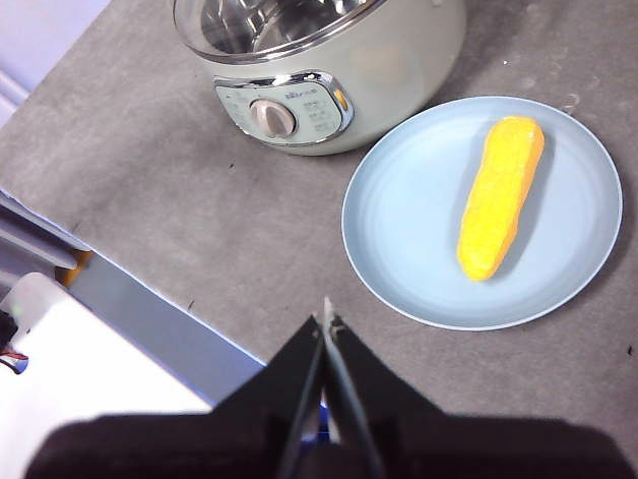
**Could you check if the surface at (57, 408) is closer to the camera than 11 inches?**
No.

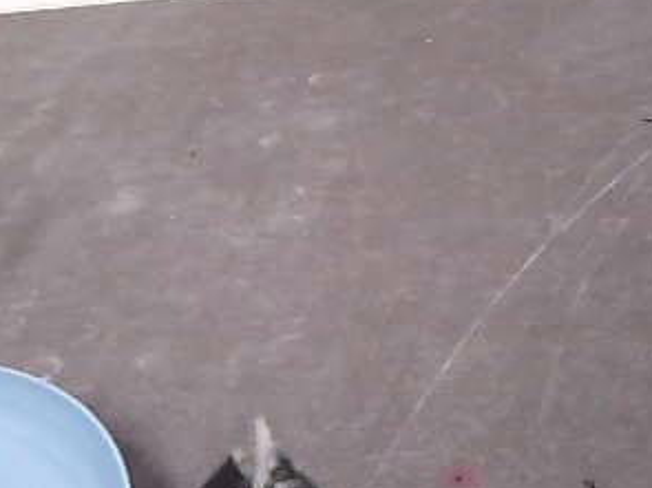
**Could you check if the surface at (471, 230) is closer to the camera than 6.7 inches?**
No.

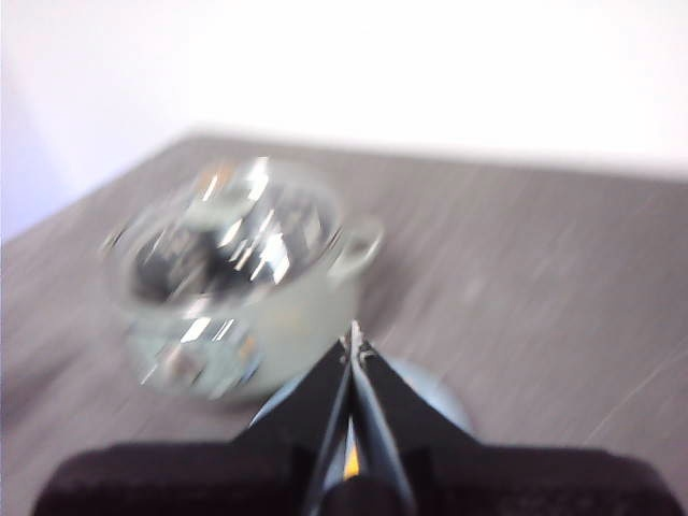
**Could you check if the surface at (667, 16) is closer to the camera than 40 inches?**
Yes.

